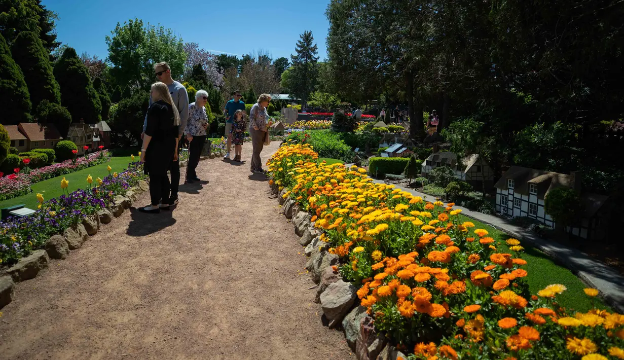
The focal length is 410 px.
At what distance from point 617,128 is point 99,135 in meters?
17.2

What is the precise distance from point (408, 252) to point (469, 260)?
613 mm

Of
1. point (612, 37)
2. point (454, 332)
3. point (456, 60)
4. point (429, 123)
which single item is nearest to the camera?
point (454, 332)

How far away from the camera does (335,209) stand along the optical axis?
4.95m

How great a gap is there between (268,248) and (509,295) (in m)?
3.81

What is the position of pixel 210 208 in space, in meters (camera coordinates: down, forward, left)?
(0.52, 7.56, 1.89)

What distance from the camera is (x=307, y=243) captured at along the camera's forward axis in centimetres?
574

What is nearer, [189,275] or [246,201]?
[189,275]

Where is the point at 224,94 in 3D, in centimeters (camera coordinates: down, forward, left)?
(-827, 3931, 844)

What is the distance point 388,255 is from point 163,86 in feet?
14.4

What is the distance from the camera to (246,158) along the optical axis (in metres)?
13.6

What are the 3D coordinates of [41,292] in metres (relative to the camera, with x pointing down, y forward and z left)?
(1.15, 4.19, 2.77)

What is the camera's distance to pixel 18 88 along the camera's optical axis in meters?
13.2

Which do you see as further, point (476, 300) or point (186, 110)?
point (186, 110)

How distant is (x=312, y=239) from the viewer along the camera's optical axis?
5.62 metres

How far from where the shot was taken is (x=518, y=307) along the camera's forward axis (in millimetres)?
2502

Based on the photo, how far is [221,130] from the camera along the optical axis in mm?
20516

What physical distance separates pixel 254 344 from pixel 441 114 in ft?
63.8

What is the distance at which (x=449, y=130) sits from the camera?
1255cm

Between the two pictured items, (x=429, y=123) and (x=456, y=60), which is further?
(x=429, y=123)

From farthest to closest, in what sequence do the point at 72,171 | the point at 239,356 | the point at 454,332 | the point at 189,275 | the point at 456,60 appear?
1. the point at 72,171
2. the point at 456,60
3. the point at 189,275
4. the point at 239,356
5. the point at 454,332

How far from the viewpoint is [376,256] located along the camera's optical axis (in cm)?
357

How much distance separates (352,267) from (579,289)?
106 inches
